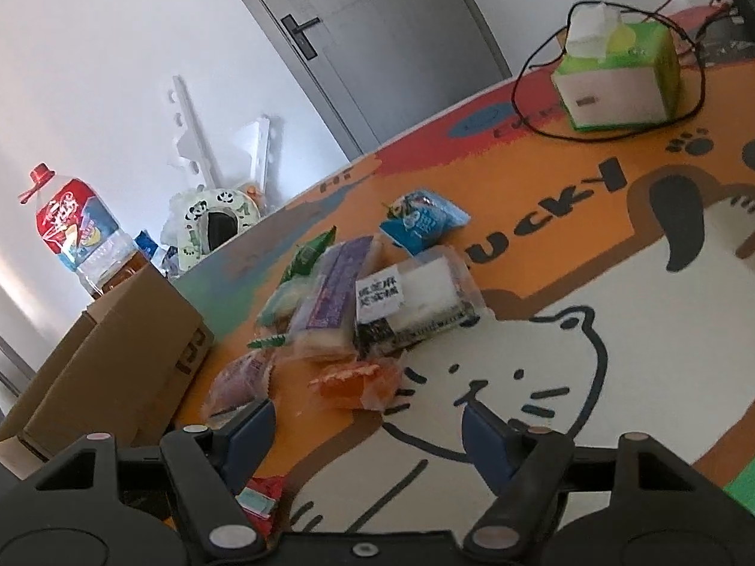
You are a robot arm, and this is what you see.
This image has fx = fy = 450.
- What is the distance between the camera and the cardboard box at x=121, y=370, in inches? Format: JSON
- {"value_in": 12.0}
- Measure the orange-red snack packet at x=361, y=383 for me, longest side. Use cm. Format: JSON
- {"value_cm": 5.1}
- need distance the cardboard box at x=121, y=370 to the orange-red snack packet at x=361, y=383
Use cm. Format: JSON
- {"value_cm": 20.3}
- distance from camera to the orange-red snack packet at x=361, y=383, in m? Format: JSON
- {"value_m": 0.224}
